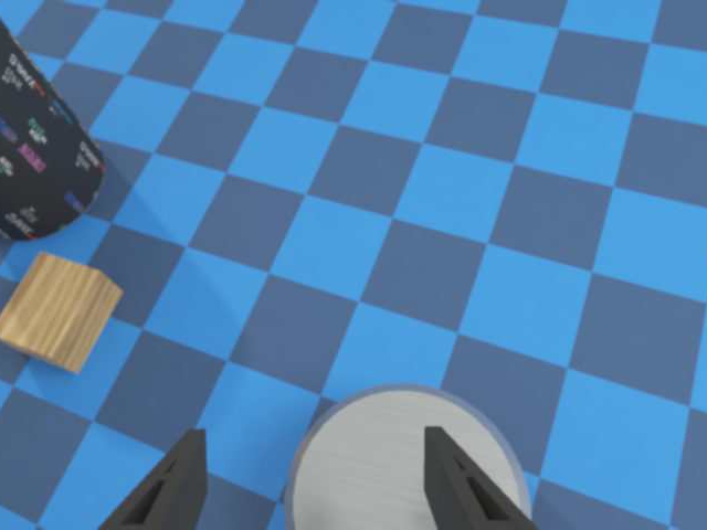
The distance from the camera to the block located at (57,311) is 27.0 centimetres.
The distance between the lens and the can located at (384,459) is 21.9 centimetres.
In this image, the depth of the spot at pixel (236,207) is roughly 31.5 centimetres.
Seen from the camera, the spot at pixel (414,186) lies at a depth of 30.9 centimetres.
